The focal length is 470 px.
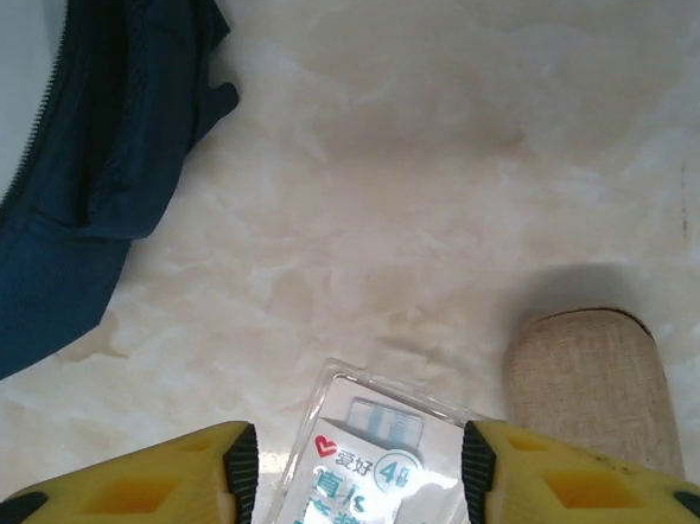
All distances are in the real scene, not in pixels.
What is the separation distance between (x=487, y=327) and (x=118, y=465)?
0.543 ft

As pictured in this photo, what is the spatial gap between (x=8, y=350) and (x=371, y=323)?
0.138 meters

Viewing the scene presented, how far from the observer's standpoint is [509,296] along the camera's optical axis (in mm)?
204

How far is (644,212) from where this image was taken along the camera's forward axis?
0.637ft

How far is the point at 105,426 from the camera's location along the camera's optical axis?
0.762 ft

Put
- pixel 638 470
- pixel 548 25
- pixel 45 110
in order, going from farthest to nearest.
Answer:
1. pixel 548 25
2. pixel 45 110
3. pixel 638 470

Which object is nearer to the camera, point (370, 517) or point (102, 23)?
point (102, 23)

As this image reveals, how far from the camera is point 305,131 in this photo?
0.208 meters

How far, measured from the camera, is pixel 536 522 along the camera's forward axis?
59mm

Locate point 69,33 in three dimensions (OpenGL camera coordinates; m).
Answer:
(-0.084, 0.068, -0.141)

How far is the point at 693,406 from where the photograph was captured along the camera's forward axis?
0.198 meters

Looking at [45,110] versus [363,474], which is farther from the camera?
[363,474]

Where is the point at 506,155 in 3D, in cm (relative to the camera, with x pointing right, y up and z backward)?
(6.7, 4.5, -19.9)

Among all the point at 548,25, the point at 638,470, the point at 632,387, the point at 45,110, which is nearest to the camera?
the point at 638,470

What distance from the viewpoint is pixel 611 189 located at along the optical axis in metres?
0.195

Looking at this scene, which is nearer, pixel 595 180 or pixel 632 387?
pixel 632 387

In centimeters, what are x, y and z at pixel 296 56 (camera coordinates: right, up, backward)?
(-2.4, 9.0, -20.6)

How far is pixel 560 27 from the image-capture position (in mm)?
192

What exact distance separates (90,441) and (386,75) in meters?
0.228

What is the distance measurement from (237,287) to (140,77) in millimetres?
97

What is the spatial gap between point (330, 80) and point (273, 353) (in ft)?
0.415

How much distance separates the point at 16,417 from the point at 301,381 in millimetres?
151

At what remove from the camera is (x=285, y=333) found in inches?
8.55
